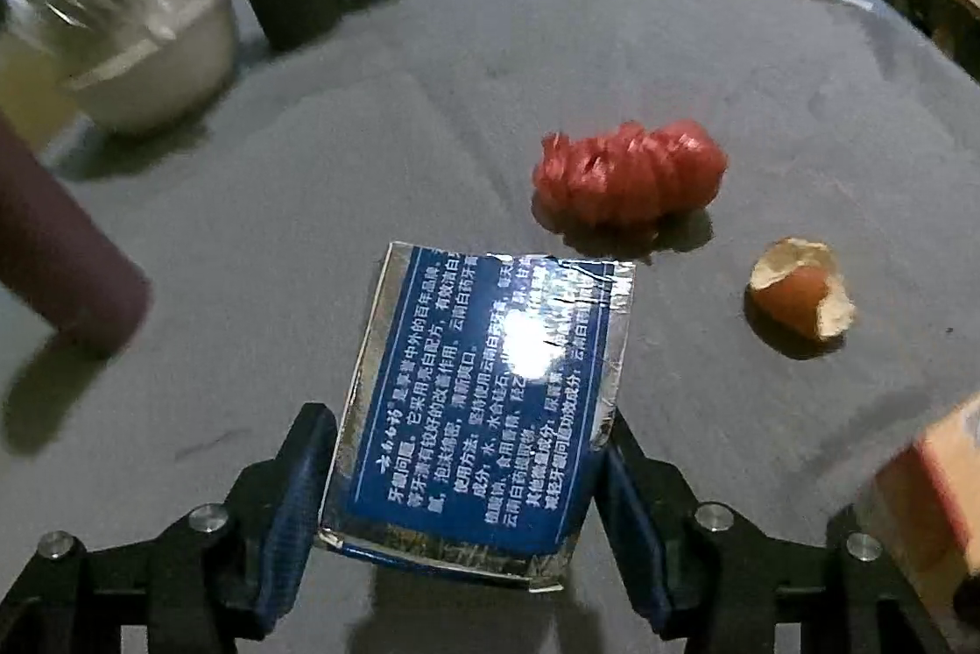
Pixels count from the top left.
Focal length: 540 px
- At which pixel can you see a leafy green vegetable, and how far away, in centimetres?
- This image doesn't seem to have a leafy green vegetable in it.
- Where in the image do you see an orange peel, and how far from the camera (in centimetres)?
- (801, 295), 18.0 cm
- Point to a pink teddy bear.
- I'd need a view that shows the pink teddy bear, and this one doesn't.
